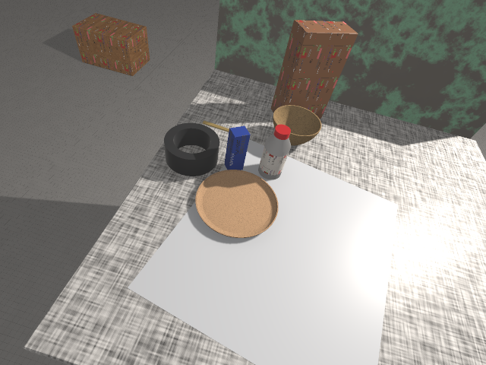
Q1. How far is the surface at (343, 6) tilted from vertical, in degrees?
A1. 0

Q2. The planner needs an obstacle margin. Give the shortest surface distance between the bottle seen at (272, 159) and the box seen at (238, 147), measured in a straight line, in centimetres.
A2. 3.4

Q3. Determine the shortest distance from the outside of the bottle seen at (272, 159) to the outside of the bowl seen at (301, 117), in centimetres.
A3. 4.7

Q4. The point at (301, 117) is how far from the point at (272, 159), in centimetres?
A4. 20.6

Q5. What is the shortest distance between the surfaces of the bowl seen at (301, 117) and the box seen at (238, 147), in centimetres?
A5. 10.5

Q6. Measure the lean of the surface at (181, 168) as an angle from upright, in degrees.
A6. 0

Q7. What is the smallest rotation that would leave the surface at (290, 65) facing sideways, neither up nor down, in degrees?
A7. 0

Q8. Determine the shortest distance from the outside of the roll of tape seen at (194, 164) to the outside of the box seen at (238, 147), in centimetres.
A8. 1.6

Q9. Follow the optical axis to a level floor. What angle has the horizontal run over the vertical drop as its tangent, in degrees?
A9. 41

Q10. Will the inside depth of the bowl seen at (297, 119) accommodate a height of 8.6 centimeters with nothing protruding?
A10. No.

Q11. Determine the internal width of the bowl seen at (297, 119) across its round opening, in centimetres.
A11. 11.1

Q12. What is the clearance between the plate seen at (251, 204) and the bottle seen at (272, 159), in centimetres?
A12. 1.5

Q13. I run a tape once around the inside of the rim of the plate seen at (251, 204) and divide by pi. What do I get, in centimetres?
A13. 15.6

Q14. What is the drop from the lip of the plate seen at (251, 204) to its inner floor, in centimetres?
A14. 0.9

